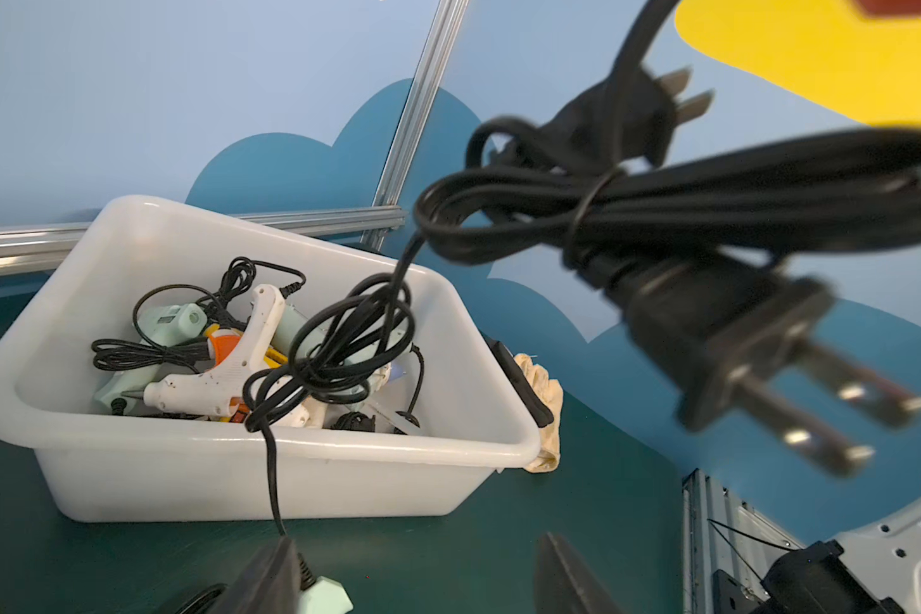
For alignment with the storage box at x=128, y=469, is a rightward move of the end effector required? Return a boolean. false
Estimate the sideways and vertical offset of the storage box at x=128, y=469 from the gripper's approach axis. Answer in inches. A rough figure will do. Left by 7in; down by 4in.
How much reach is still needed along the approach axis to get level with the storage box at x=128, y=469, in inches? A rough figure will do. Roughly 5in.
